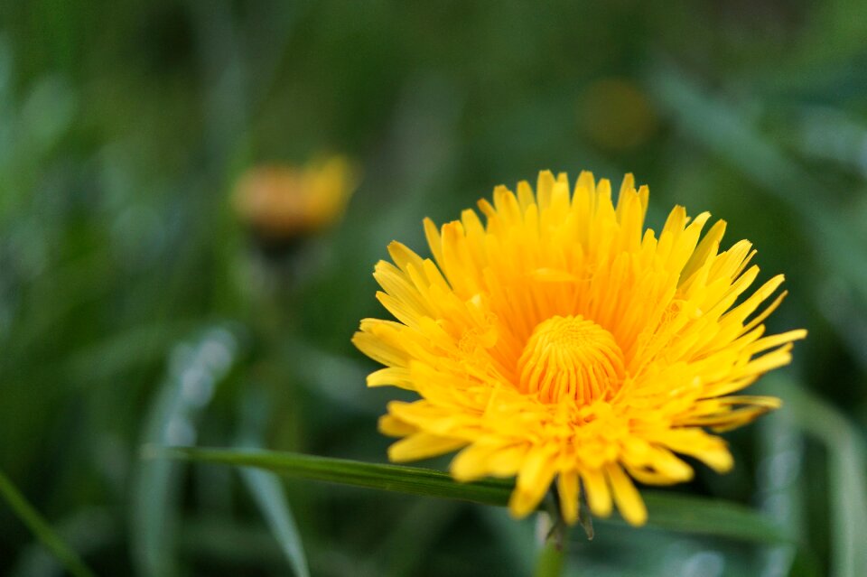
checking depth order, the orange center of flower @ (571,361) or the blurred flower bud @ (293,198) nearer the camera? the orange center of flower
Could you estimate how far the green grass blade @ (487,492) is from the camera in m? 0.111 m
